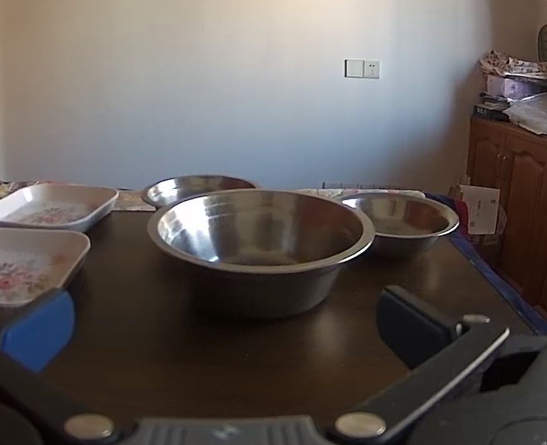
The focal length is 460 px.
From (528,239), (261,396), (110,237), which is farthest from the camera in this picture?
(528,239)

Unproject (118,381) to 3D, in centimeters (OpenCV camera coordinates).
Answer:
(-8.8, 9.5, 24.8)

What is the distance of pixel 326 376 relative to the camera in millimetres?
266

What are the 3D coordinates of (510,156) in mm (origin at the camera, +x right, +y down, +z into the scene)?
(1023, -262, 1775)

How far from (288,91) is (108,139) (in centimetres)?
91.6

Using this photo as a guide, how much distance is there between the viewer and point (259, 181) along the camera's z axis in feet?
7.353

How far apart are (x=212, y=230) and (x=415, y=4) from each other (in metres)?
2.048

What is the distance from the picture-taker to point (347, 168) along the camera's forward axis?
223.5 centimetres

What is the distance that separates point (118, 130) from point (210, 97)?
48.8 centimetres

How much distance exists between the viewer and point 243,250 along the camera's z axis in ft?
1.334

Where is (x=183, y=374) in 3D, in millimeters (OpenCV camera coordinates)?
(-52, 91, 260)

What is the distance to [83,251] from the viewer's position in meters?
0.368

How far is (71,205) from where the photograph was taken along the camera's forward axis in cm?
53.8

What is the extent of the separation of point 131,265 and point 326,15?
1935 millimetres

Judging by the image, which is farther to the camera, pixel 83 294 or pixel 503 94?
pixel 503 94

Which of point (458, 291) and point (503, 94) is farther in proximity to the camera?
point (503, 94)

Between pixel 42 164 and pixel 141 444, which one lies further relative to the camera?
pixel 42 164

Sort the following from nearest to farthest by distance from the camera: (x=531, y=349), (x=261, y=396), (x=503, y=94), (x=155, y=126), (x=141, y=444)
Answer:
(x=141, y=444) < (x=531, y=349) < (x=261, y=396) < (x=503, y=94) < (x=155, y=126)

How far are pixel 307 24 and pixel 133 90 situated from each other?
89.2 centimetres

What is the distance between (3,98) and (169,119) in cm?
93.3

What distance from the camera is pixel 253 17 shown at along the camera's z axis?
1998 millimetres

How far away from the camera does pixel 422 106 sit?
214.5cm

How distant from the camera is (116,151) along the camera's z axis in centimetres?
217.1
